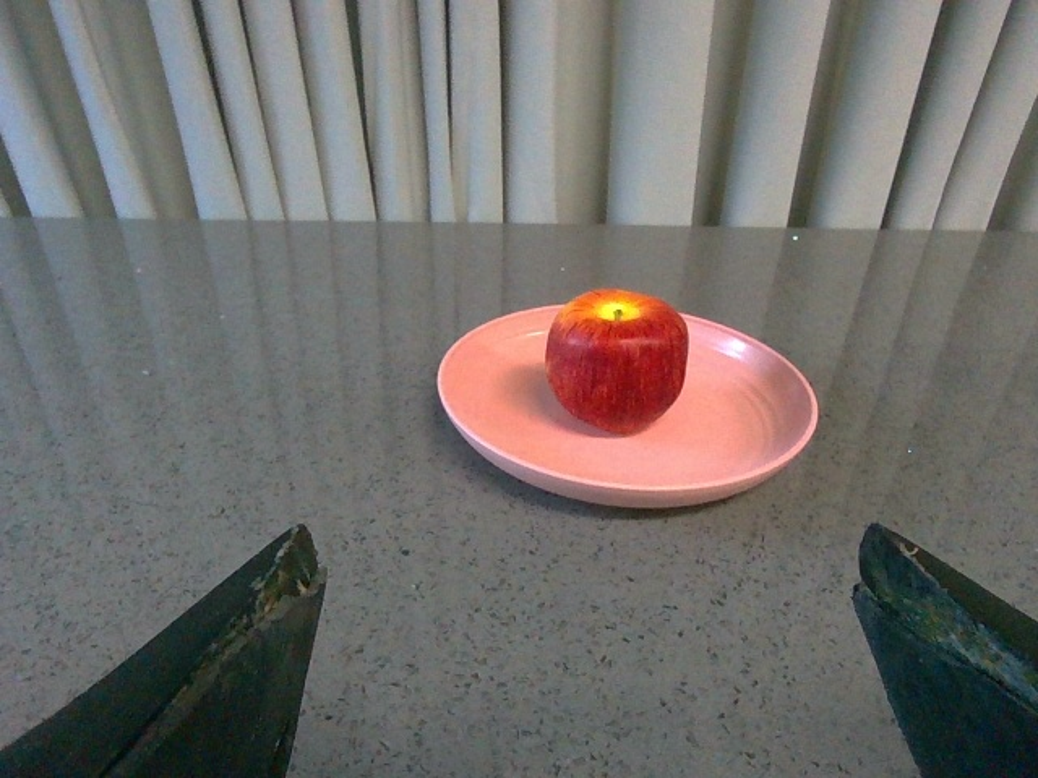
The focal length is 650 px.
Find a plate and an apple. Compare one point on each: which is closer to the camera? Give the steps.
Plate: pixel (743, 414), depth ~ 35.1 cm
Apple: pixel (618, 341), depth ~ 29.9 cm
Compare the depths: 29.9 < 35.1
Answer: apple
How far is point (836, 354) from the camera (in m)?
0.441
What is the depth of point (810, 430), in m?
0.302
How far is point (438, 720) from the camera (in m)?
0.199
